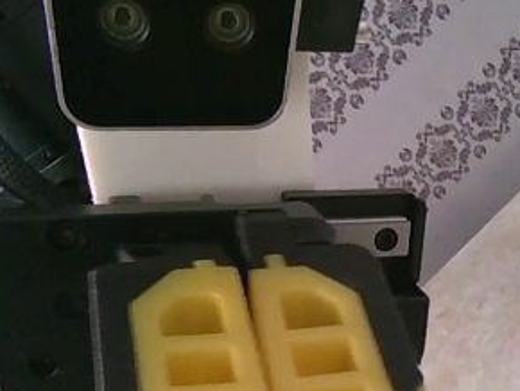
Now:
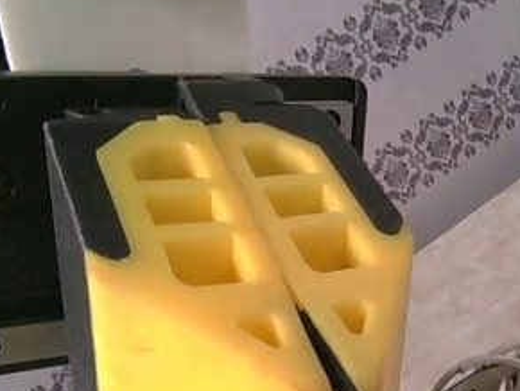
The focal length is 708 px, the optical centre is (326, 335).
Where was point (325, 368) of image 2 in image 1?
moved
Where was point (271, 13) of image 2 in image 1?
out of view
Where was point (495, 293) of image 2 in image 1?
out of view
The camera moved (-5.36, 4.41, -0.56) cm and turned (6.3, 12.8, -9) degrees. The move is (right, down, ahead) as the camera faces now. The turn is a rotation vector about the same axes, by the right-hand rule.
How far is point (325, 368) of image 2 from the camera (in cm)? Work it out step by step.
Same point in image 1: it moved, so can't triangulate
Depth by eye ≈ 9.3 cm
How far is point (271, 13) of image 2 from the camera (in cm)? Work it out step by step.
Same point in image 1: out of view, so can't triangulate
Depth by eye ≈ 68.7 cm
